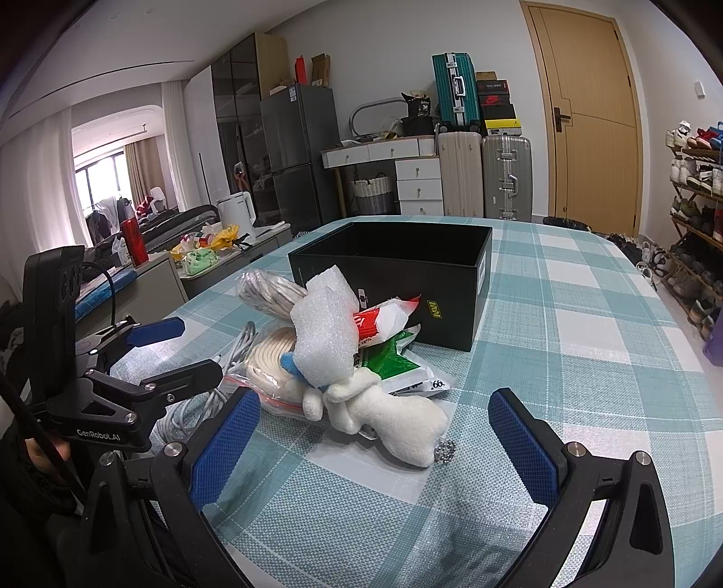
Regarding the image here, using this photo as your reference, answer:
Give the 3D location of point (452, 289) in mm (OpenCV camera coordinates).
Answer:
(56, -17, 194)

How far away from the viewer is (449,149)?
1.62m

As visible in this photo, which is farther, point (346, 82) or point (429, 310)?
point (346, 82)

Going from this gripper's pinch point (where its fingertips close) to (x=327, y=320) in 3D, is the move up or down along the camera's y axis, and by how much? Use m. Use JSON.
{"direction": "up", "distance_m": 0.033}

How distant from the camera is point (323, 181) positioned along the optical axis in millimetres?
2205

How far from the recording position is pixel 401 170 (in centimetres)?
186.6

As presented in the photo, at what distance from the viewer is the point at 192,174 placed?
2.66 m

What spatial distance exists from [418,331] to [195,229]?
1.95 m

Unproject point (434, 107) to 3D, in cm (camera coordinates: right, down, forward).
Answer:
(44.0, -153.0, 161.9)

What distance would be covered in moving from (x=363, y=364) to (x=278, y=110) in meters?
2.64

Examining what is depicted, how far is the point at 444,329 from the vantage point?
21.6 centimetres

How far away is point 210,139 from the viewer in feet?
7.58

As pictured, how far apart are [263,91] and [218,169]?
1.09 meters

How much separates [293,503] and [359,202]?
2.29 metres

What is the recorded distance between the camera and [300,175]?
2177 millimetres

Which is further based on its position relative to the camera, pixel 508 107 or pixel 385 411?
pixel 508 107

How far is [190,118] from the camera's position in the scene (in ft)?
7.28

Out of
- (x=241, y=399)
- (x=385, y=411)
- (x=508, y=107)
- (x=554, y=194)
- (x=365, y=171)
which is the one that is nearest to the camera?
(x=241, y=399)

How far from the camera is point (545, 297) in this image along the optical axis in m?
0.27

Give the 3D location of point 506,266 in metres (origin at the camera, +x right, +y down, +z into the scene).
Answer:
(0.181, -0.064, 0.350)

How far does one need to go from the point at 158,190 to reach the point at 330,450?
465.2 cm

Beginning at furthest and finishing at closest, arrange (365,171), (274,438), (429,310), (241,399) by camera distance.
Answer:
(365,171), (429,310), (274,438), (241,399)

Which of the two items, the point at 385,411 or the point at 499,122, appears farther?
the point at 499,122

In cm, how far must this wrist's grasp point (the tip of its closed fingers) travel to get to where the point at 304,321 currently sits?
5.1

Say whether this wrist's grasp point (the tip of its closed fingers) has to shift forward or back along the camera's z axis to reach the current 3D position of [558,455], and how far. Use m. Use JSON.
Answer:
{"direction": "back", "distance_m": 0.069}

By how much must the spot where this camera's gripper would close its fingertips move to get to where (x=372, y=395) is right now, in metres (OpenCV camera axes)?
(-0.003, 0.007, 0.013)

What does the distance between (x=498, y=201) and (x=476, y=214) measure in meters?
0.19
